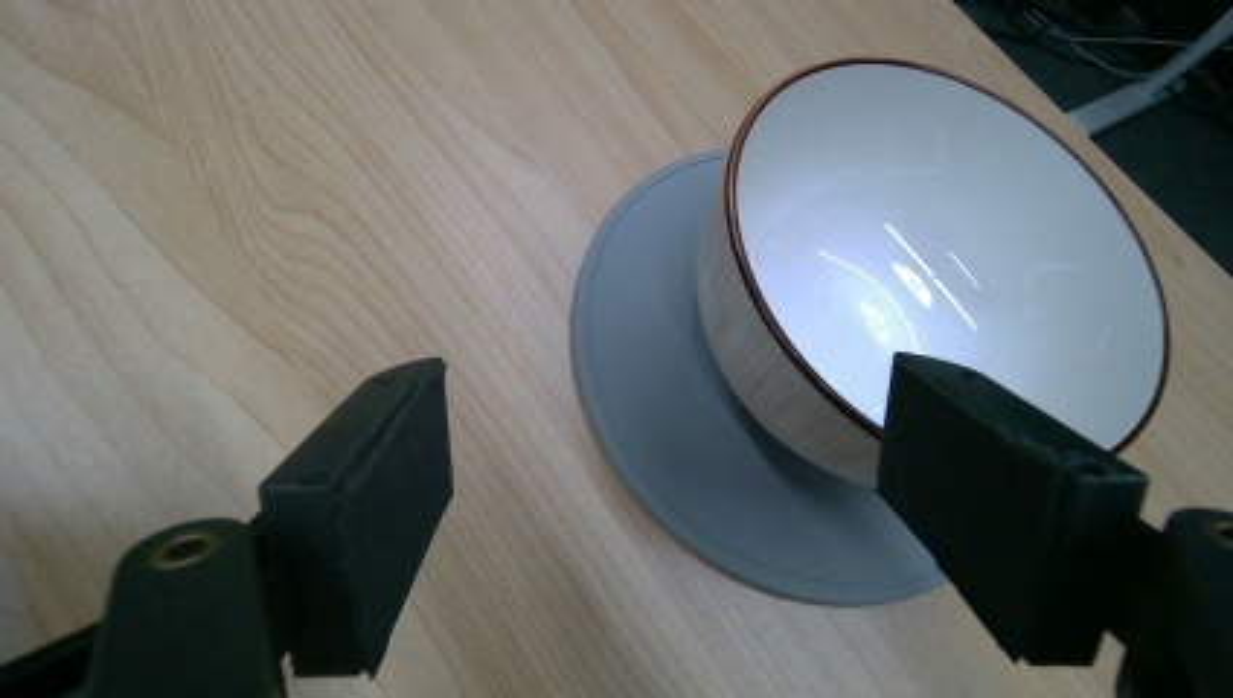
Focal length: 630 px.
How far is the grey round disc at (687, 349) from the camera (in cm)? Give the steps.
True size: about 13.4 cm
Endpoints: (614, 210), (818, 599)
Size in the image = sqrt((818 - 614)^2 + (599 - 210)^2) = 439 px
Depth = focal length * true size / size in the image = 630 * 13.4 / 439 = 19.2 cm
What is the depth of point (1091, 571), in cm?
6.6
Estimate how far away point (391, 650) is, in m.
0.151
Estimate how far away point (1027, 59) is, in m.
1.620
